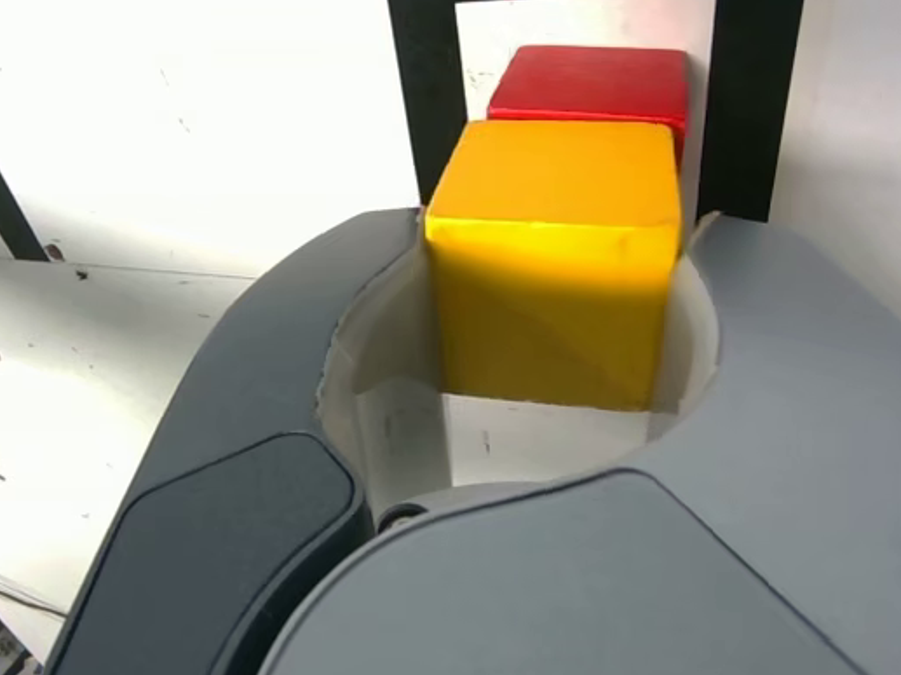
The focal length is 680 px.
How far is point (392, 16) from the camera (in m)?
0.18
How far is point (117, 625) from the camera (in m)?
0.06
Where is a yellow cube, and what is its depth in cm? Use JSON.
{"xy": [551, 215], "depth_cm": 10.3}
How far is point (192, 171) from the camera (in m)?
0.23
